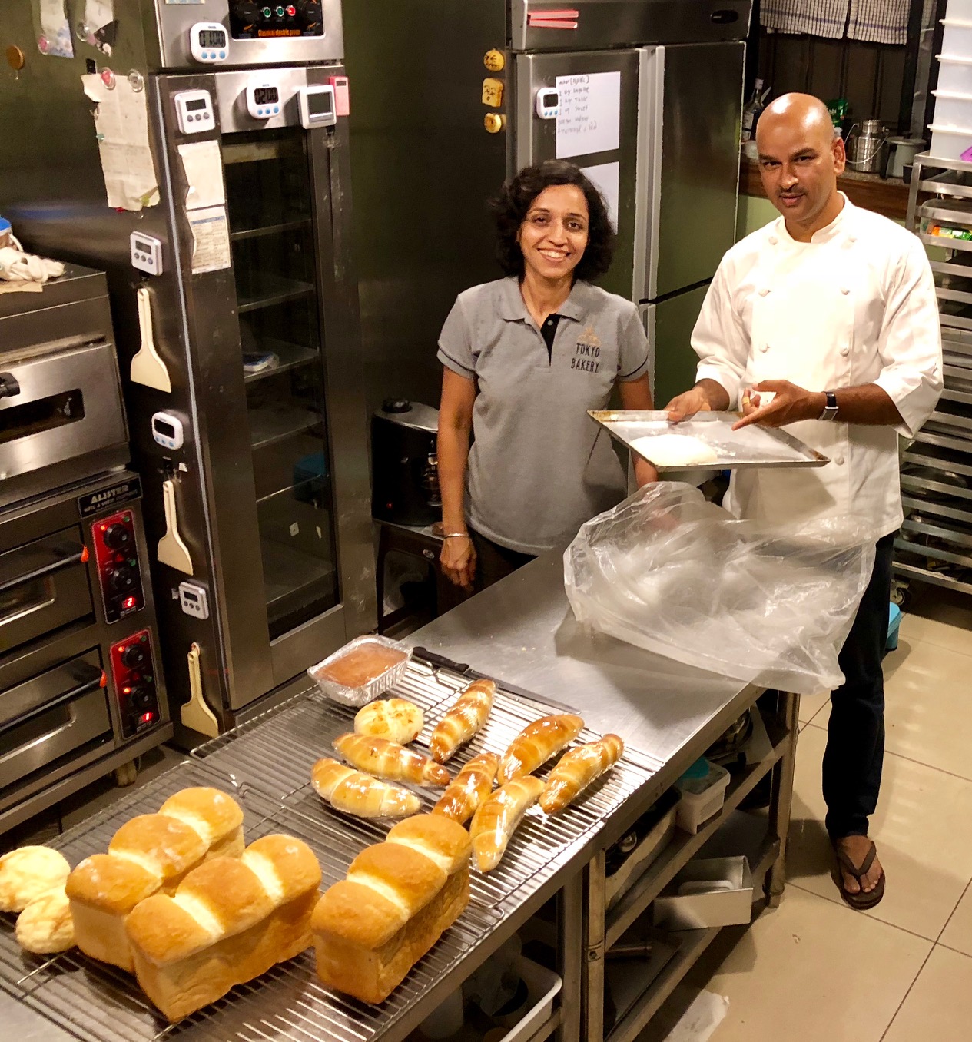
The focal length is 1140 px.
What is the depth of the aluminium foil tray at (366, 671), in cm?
176.8
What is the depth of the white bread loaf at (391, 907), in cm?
127.1
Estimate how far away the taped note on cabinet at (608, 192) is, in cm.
341.4
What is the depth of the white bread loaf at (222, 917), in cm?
123.7
